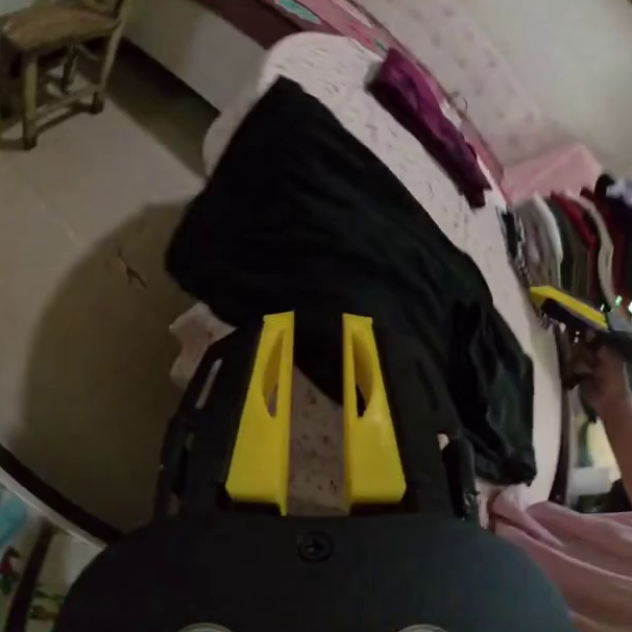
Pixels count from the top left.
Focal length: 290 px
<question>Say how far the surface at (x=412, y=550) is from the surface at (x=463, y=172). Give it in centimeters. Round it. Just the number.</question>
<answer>90</answer>
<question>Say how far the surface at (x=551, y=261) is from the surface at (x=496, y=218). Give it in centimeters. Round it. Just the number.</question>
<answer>27</answer>
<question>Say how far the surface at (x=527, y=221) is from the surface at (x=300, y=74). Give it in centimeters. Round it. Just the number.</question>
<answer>102</answer>
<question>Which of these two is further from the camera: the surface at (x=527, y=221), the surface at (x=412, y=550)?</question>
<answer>surface at (x=527, y=221)</answer>
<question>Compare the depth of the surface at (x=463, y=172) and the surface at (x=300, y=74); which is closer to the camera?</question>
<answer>surface at (x=300, y=74)</answer>
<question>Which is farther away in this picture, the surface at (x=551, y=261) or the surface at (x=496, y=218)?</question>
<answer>surface at (x=496, y=218)</answer>
